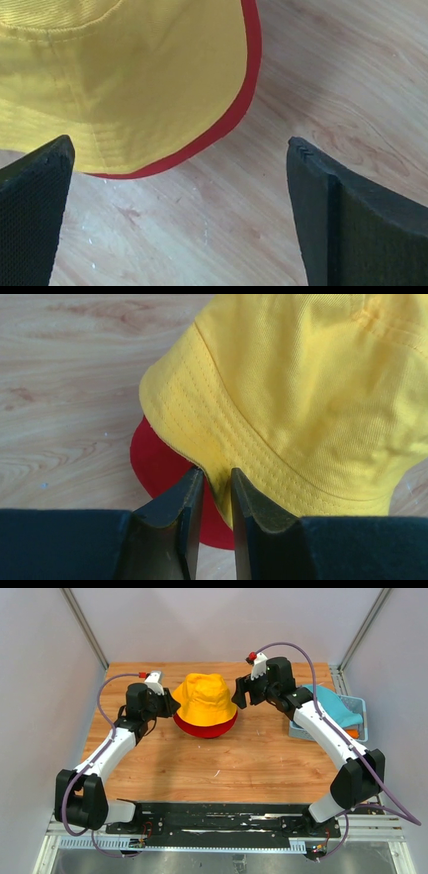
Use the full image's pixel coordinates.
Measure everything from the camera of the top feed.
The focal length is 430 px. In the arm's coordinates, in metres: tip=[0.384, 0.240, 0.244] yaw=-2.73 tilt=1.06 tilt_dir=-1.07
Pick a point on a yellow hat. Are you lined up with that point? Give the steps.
Yellow hat: at (40, 6)
Going straight down, the gripper lands at: (233, 163)
Gap right in the picture: about -0.037 m
Gap up in the picture: about 0.041 m
Picture right, in the arm's axes = (cos(yaw), sin(yaw)) = (cos(-2.73), sin(-2.73)) = (-0.916, -0.400)
Picture up, in the arm's axes = (-sin(yaw), cos(yaw)) = (0.400, -0.916)
Move = gap right * picture right + gap up * picture up = -0.037 * (-0.916, -0.400) + 0.041 * (0.400, -0.916) = (0.050, -0.023) m
Goal = tip + move = (0.384, 0.240) + (0.050, -0.023) = (0.434, 0.217) m
Length of the move = sqrt(0.050^2 + (-0.023)^2) = 0.055 m
Lined up (within 0.02 m)? 0.055 >= 0.02, so no
